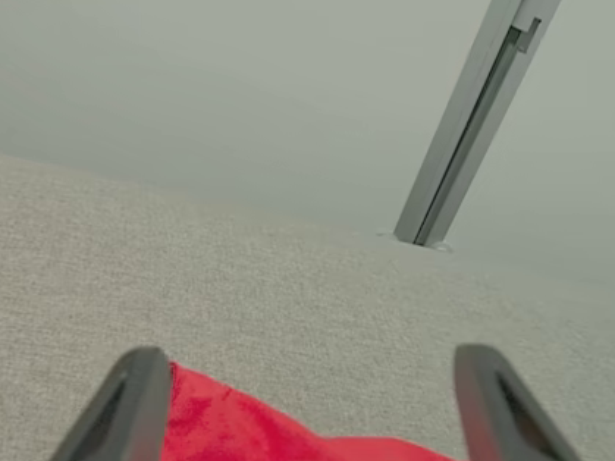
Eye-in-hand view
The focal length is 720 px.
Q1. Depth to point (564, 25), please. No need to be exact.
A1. 70 centimetres.

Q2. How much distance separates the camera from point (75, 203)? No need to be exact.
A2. 42 centimetres.

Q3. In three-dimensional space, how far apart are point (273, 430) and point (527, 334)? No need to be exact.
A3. 21 centimetres.

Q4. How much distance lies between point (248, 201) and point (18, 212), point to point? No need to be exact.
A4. 39 centimetres.

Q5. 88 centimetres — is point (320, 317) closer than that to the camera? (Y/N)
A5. Y.

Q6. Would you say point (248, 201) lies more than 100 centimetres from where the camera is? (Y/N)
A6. N.

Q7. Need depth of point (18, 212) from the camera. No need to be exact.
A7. 39 centimetres.

